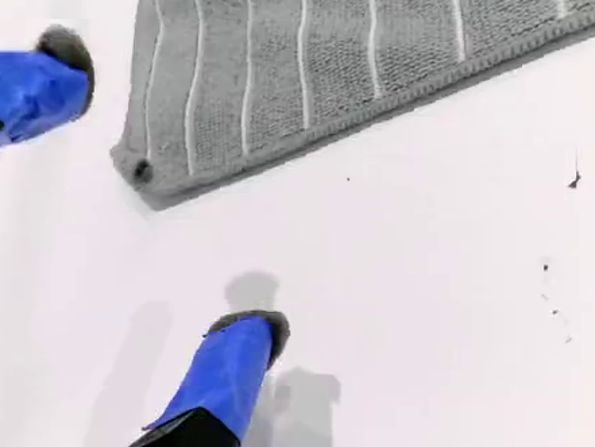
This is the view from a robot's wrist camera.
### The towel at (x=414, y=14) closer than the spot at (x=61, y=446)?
yes

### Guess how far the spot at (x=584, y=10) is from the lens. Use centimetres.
Roughly 14.0 centimetres from the viewpoint.

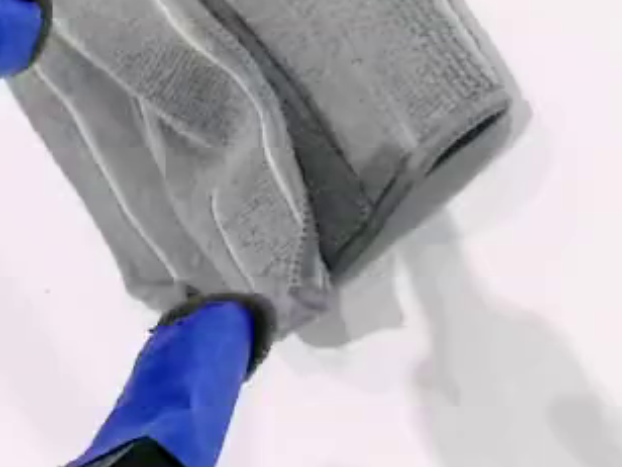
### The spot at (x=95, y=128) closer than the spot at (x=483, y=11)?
no

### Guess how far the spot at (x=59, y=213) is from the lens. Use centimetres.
Roughly 30.7 centimetres from the viewpoint.

